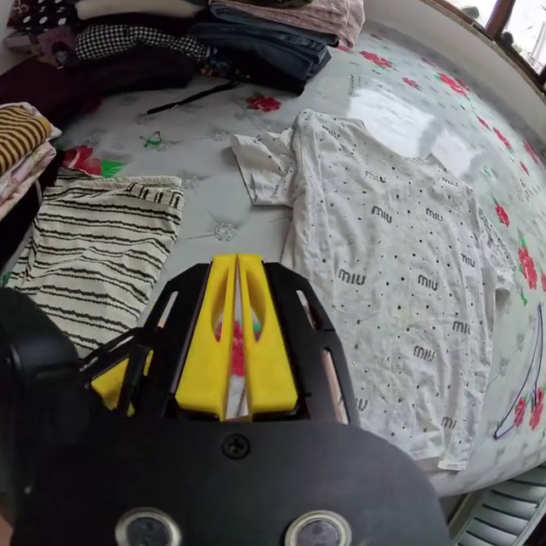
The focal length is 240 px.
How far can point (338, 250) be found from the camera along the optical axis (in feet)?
1.258

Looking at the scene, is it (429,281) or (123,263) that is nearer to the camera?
(123,263)

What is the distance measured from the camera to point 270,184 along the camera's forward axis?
40.3 cm

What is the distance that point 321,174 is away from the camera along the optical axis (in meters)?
0.425

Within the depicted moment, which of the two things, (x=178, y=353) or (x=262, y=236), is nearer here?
(x=178, y=353)

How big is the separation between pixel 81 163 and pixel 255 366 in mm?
550

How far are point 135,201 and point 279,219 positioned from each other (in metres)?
0.239

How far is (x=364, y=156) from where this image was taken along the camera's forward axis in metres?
0.471

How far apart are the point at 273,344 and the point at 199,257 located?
11.71 inches

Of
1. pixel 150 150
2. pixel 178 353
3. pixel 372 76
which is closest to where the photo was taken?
pixel 178 353

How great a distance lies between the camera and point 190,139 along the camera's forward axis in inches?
16.49

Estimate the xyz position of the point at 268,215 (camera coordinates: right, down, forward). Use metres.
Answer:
(-0.006, -0.095, 0.388)

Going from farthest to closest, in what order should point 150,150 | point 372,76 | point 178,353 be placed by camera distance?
point 372,76 → point 150,150 → point 178,353

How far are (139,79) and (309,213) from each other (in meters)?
0.553

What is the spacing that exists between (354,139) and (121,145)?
51.6cm

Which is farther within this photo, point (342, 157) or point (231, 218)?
point (342, 157)

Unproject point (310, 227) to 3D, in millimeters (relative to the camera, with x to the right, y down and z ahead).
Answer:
(60, -70, 367)

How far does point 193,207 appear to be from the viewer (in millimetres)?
372

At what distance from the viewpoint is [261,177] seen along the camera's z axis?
40.6cm

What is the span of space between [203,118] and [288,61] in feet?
0.830

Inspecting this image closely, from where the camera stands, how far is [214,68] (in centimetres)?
48.8

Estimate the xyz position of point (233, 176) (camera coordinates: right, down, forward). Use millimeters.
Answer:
(-67, -174, 404)

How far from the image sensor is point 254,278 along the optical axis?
0.335ft
